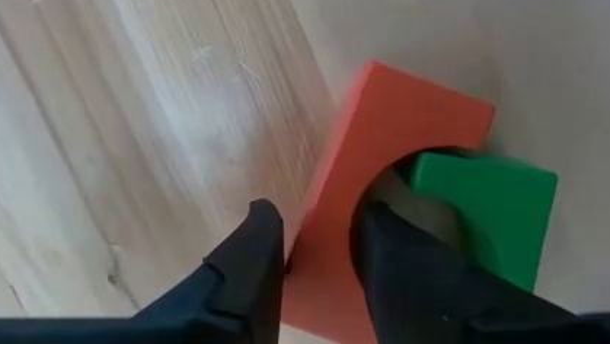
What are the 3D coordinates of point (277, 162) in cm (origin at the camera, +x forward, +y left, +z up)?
(13.0, 0.8, 0.3)

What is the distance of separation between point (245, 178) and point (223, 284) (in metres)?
0.065

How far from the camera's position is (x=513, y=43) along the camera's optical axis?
0.124 metres

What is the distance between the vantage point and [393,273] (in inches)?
3.26

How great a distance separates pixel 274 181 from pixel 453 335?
7.5 cm

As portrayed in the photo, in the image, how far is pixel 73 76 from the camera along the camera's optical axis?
0.413 ft

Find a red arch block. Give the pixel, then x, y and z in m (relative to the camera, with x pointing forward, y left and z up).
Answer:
(338,187), at (0.104, -0.007, -0.003)

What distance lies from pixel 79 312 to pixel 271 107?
83mm

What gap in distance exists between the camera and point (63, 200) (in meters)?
0.132

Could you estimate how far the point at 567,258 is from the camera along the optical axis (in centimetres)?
13.4

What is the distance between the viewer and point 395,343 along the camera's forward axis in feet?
0.277

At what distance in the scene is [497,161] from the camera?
104 mm

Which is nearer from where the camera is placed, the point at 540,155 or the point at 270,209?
the point at 270,209

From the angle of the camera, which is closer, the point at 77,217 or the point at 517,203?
the point at 517,203

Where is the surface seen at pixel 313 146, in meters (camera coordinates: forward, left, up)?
(0.129, -0.002, 0.007)

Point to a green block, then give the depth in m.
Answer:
(479,212), 0.103 m

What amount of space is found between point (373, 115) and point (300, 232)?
3.0 cm

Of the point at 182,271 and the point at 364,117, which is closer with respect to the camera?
the point at 364,117

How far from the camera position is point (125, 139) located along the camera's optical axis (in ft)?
0.423
